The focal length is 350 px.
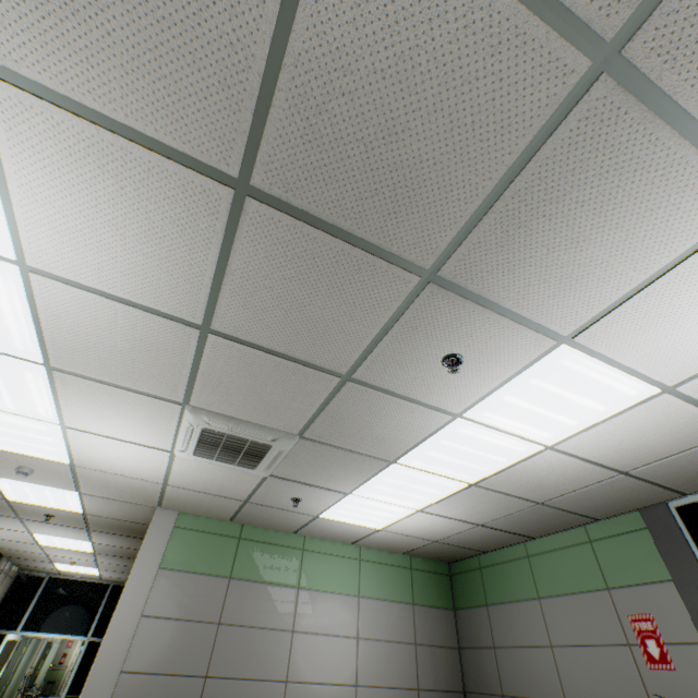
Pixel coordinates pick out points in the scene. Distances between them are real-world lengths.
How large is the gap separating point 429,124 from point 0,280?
8.10 ft

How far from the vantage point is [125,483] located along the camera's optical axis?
4.30 meters

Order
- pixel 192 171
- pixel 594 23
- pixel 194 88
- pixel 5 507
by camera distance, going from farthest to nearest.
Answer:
pixel 5 507, pixel 192 171, pixel 194 88, pixel 594 23

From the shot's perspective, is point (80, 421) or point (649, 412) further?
point (80, 421)

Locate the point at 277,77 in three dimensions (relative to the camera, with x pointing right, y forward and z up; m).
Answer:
(-0.26, 1.27, 0.98)

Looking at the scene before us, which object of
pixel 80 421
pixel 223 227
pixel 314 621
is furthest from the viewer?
pixel 314 621

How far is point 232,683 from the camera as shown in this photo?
420 centimetres

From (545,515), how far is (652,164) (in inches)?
167

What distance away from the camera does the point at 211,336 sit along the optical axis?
2273 mm

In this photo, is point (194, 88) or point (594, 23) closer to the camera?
point (594, 23)

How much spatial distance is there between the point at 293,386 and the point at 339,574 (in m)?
4.31

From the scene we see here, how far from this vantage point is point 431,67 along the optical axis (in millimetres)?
1212

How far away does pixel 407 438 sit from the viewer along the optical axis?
3123 millimetres

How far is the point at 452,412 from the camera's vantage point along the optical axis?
2.80m

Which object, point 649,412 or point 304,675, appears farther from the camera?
point 304,675

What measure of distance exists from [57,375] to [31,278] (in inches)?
40.0

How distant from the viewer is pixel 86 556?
768 cm

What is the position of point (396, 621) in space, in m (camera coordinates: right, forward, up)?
(0.74, 5.42, -4.23)

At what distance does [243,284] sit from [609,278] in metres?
1.93

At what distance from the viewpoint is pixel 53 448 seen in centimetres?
367

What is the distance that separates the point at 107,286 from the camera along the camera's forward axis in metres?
2.01

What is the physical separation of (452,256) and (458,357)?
76cm

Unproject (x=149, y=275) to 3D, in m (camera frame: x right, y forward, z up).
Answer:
(-1.10, 1.94, 0.41)
